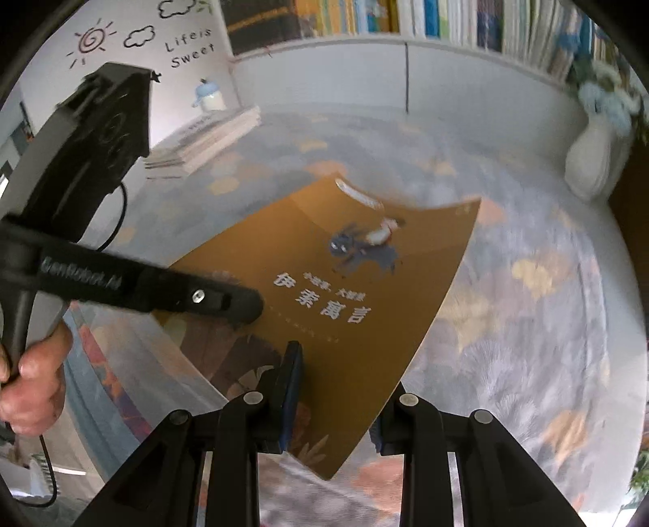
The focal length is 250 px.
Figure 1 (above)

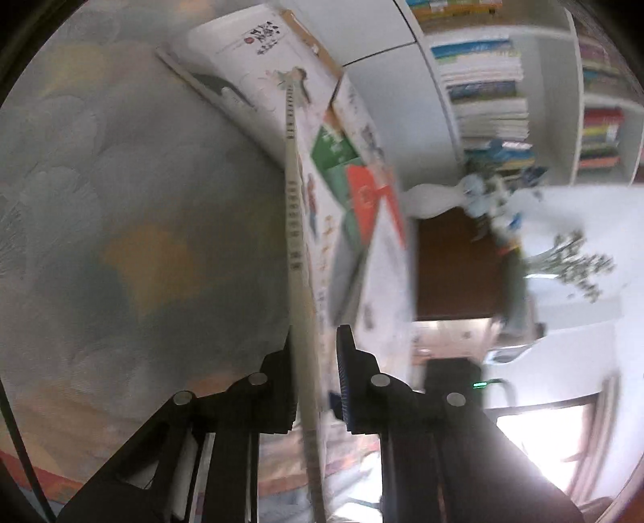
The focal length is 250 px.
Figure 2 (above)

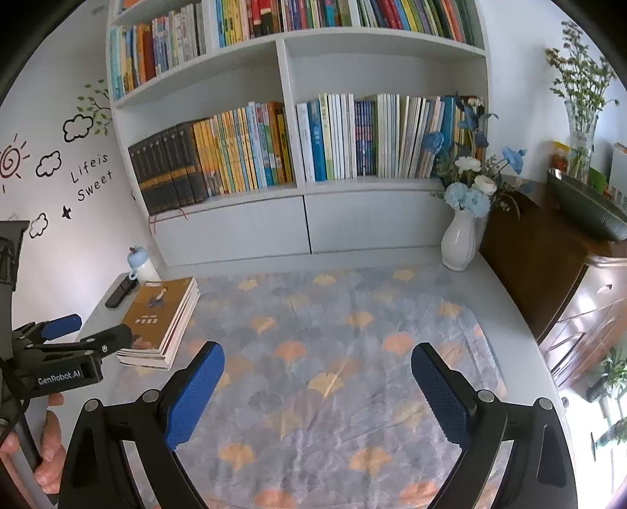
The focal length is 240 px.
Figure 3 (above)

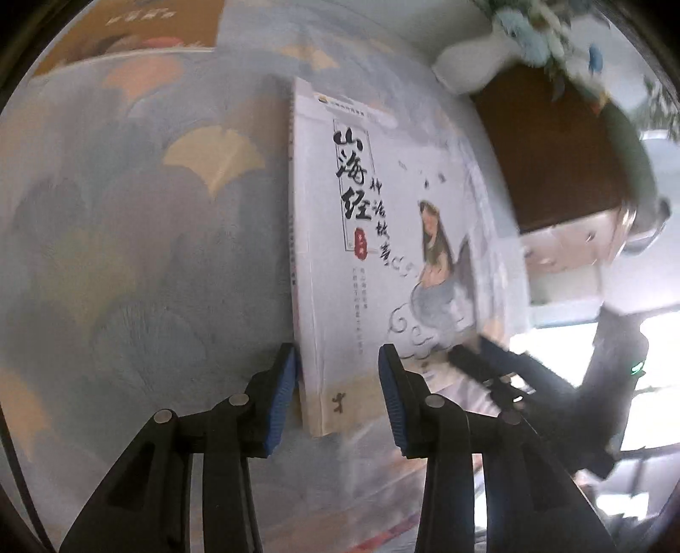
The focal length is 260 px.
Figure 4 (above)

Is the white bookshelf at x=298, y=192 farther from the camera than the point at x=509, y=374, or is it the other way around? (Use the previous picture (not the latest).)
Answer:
My answer is the white bookshelf at x=298, y=192.
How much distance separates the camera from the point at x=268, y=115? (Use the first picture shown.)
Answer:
That's 47.7 cm.
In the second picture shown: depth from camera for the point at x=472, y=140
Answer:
Close to 50.3 cm.
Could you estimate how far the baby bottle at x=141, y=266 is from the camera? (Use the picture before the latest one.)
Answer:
It's about 54.0 cm away.
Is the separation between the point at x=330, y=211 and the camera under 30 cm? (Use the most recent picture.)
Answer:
yes
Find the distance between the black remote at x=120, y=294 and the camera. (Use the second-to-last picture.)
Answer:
60.3 cm or so.
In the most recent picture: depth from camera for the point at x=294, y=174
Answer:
Looks like 13.1 cm.
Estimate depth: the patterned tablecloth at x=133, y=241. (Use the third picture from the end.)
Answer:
The patterned tablecloth at x=133, y=241 sits about 9.3 cm away.
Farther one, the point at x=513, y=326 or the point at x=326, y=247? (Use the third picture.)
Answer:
The point at x=326, y=247 is farther.
